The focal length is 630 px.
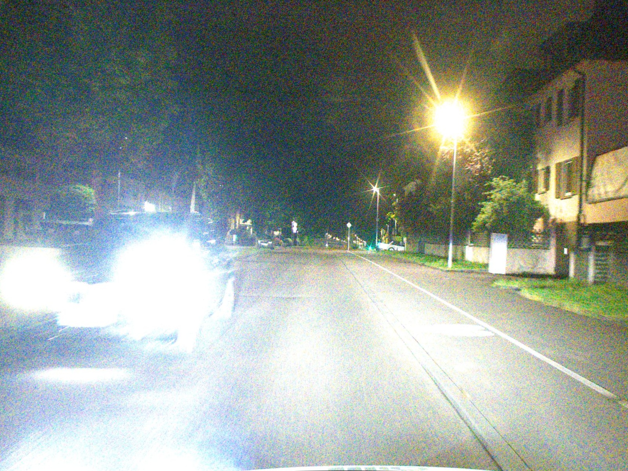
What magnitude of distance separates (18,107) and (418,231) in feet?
127

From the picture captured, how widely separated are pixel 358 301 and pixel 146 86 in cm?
704

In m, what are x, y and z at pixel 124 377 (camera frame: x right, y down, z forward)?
(-2.02, 1.44, 6.87)

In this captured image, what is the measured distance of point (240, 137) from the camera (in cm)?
3392

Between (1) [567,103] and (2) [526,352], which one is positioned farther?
(1) [567,103]

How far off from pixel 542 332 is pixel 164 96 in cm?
1097

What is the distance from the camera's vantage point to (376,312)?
12.4 m

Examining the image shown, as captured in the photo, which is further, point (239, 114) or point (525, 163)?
point (239, 114)

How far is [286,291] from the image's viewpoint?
55.0ft

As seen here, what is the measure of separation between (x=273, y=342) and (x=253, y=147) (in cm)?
4671

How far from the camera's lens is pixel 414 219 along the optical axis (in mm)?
50975

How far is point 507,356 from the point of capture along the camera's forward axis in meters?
7.83

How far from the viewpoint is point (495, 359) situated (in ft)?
25.0

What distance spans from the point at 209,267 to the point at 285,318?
3097 mm

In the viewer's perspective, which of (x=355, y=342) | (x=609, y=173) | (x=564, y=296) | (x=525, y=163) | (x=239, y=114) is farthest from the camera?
(x=239, y=114)

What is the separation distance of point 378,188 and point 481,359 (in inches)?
2233

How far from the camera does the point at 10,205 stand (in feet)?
143

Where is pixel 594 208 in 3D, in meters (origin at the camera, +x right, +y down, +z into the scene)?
(10.09, -0.94, 22.33)

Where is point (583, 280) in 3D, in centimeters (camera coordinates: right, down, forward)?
(789, 126, 1821)

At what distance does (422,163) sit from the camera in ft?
217

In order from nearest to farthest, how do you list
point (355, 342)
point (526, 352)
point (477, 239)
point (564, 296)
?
point (526, 352) < point (355, 342) < point (564, 296) < point (477, 239)

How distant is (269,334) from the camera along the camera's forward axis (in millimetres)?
9653

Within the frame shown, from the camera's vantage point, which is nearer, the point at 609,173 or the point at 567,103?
the point at 609,173
